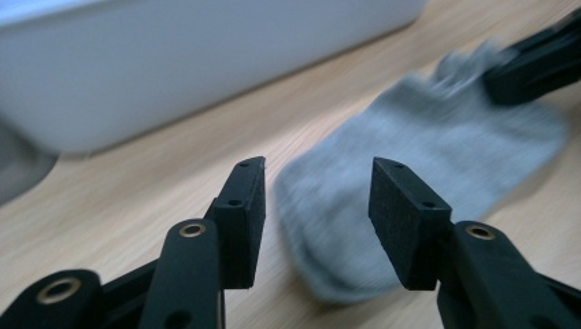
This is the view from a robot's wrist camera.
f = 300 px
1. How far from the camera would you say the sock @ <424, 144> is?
Roughly 16.0 centimetres
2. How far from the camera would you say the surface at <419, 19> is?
Roughly 25.2 centimetres
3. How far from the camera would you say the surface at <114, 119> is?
Roughly 16.1 centimetres
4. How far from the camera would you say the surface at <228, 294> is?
Roughly 12.3 centimetres
